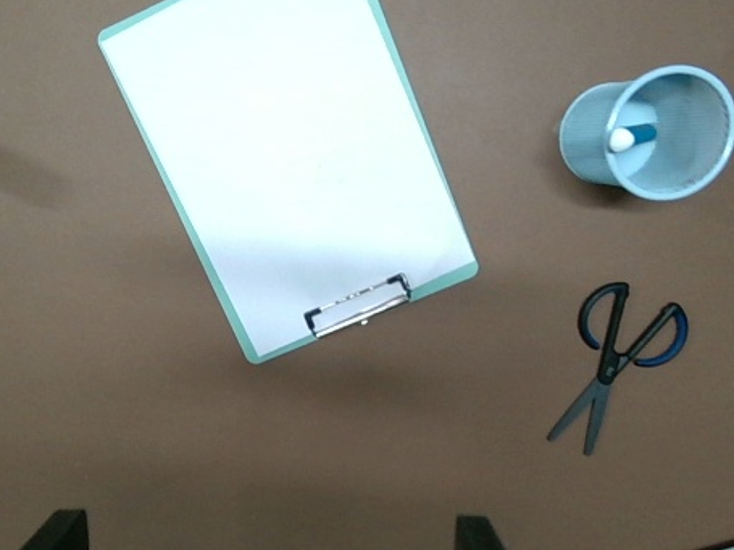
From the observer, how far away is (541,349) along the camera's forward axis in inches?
22.62

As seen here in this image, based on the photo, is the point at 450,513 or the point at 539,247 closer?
the point at 539,247

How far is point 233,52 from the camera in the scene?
51.2 cm

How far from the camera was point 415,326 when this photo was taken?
0.565m

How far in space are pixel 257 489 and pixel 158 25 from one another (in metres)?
0.424

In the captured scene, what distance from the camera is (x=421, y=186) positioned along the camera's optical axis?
540 millimetres

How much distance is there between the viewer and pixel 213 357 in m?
0.560

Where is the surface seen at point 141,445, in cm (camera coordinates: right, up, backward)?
(-21.5, -16.3, -57.3)

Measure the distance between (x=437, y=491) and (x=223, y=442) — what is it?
0.690ft

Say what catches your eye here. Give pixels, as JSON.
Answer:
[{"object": "blue marker", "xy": [633, 139]}]

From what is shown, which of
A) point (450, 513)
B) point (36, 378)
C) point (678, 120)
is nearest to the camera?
point (678, 120)

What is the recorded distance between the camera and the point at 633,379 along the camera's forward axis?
1.917 ft

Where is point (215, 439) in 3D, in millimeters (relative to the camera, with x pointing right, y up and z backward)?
(-144, -156, -575)

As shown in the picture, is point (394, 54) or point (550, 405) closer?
point (394, 54)

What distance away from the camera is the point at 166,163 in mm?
526

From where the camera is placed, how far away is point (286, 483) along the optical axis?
58.7 cm

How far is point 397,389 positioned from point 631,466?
23.6cm

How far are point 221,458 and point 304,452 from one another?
7.9 cm
